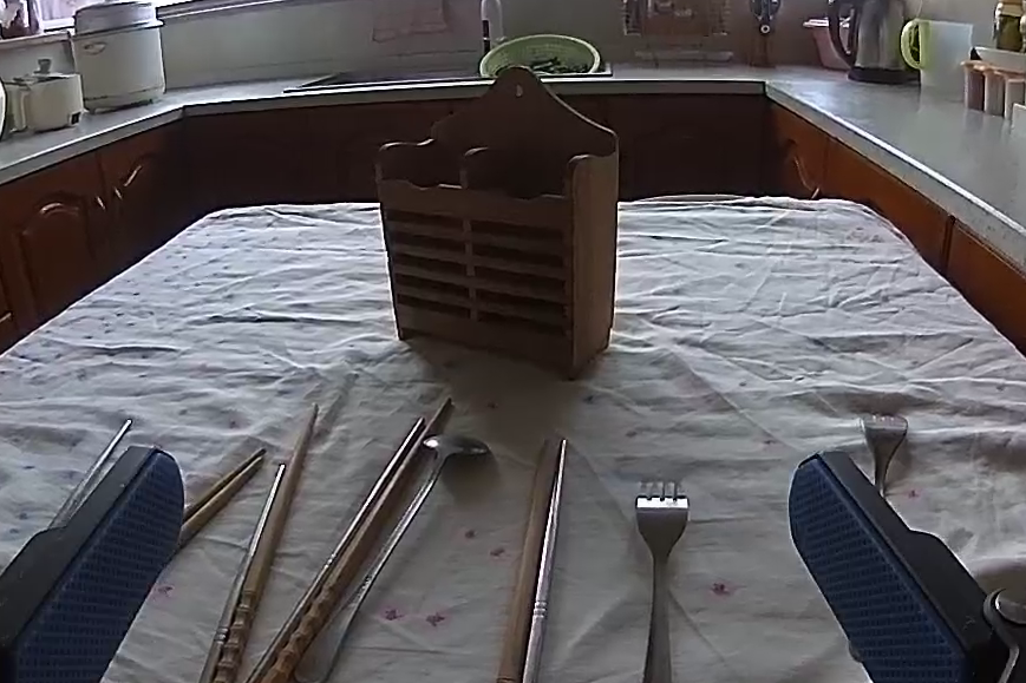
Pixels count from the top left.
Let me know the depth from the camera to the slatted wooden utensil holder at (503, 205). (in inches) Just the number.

17.4

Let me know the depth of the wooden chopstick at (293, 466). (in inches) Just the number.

14.3

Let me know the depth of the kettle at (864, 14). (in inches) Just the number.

57.9

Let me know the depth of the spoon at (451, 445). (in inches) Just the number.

14.9

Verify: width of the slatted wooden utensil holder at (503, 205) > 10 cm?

Yes.

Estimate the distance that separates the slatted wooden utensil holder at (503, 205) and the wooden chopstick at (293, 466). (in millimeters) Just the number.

197

